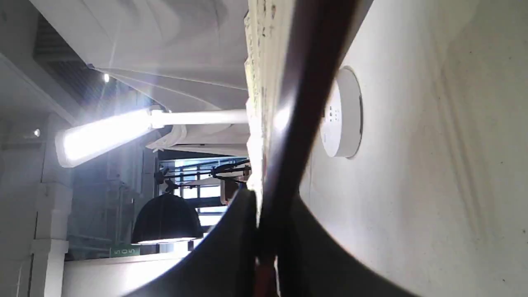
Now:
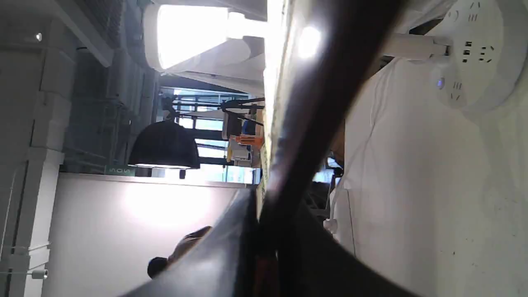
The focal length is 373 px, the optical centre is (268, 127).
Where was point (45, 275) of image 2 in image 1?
out of view
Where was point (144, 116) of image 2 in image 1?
[146, 192]
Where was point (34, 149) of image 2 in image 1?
[38, 241]
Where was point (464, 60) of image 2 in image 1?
[330, 120]
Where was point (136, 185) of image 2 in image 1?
[139, 265]
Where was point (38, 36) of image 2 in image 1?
[36, 132]
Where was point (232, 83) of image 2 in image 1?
[221, 149]
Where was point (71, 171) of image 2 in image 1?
[76, 259]
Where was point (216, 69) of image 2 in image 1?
[203, 139]
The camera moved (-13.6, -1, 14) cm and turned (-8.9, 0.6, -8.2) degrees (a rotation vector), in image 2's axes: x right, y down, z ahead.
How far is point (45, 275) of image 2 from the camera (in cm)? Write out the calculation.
Match in image 1: out of view, so can't triangulate
Depth by eye ≈ 366.5 cm
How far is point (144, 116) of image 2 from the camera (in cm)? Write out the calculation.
Match in image 1: (146, 192)
Lens distortion: small
Corrected for the turn = (146, 192) rotated by (8.9, -0.6, 8.2) degrees = (139, 116)
Shift in x = 139 − 144 = -5 px, too small to triangulate
Depth by eye ≈ 619.1 cm
